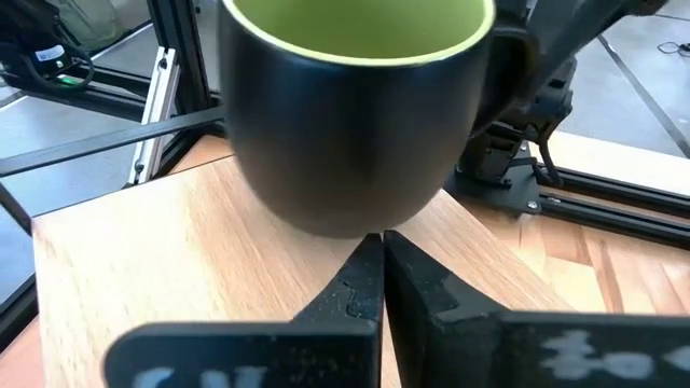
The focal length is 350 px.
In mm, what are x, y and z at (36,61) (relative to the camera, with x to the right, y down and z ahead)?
(-429, -185, 483)

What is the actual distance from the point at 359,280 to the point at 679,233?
1.547ft

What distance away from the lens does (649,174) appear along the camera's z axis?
0.461 m

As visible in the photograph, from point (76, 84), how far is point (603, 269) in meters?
0.713

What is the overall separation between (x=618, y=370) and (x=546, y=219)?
0.411 m

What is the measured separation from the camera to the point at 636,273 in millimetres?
353

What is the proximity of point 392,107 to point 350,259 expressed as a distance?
0.150ft

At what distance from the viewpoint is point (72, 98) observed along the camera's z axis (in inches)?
19.97

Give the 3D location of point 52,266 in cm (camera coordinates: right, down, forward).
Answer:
(-13.8, 3.4, 16.4)

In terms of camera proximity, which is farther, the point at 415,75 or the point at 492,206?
the point at 492,206

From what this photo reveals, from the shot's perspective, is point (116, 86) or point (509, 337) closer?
point (509, 337)

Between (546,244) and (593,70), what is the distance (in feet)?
9.127

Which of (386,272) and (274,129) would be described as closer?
(386,272)

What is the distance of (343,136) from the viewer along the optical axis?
106 millimetres

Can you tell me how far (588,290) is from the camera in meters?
0.334

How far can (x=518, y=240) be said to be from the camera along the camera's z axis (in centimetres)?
36.9

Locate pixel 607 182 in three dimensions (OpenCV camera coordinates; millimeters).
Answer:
(317, -15, 416)

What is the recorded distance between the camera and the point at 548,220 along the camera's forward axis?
393 mm

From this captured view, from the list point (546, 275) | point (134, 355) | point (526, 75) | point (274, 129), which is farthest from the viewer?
point (546, 275)

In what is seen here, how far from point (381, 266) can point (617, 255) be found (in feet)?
1.323

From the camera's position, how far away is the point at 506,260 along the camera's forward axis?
0.183 metres

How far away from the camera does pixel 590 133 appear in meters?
1.913

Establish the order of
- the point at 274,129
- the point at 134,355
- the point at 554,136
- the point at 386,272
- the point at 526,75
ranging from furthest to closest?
the point at 554,136 → the point at 526,75 → the point at 274,129 → the point at 386,272 → the point at 134,355
